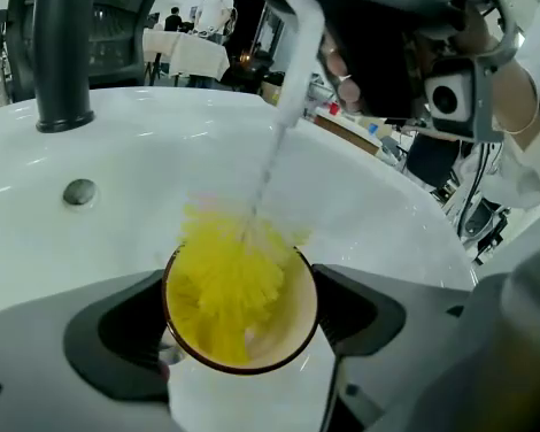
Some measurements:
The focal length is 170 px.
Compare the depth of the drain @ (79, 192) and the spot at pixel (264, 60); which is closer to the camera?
the drain @ (79, 192)
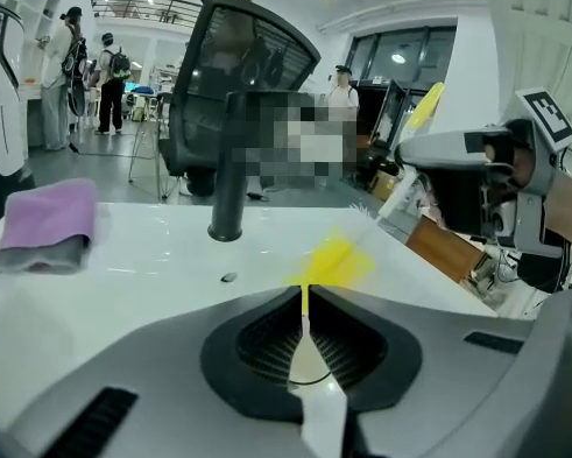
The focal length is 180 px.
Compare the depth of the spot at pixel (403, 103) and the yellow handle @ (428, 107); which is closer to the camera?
the yellow handle @ (428, 107)
